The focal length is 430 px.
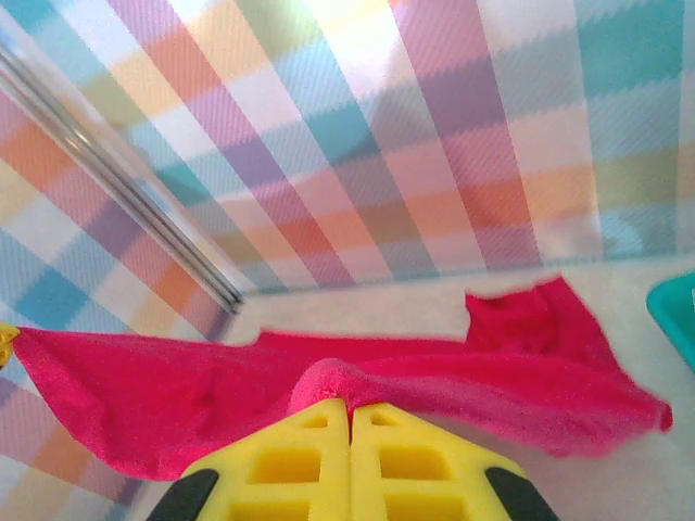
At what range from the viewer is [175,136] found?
0.710 metres

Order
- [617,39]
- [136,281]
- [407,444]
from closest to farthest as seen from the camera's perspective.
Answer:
[407,444]
[617,39]
[136,281]

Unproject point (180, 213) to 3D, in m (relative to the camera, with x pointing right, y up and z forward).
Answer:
(-0.328, 0.099, 0.864)

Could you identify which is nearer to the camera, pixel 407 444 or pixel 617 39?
pixel 407 444

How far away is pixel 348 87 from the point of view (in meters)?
0.558

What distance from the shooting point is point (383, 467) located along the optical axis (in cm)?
7.0

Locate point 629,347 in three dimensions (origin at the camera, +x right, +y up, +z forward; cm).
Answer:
(35.8, -10.7, 52.8)

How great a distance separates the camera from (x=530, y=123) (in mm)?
525

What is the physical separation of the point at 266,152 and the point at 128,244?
1.207ft

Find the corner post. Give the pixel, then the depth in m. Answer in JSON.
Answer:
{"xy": [121, 186], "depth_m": 0.813}

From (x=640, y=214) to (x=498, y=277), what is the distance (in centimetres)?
21.5

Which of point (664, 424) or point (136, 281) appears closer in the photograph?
point (664, 424)

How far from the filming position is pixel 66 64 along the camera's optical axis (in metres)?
0.657

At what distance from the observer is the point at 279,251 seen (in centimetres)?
86.5

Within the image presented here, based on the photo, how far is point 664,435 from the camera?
45.2 cm

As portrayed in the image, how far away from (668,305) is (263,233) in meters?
0.643

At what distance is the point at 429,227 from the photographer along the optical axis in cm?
70.2
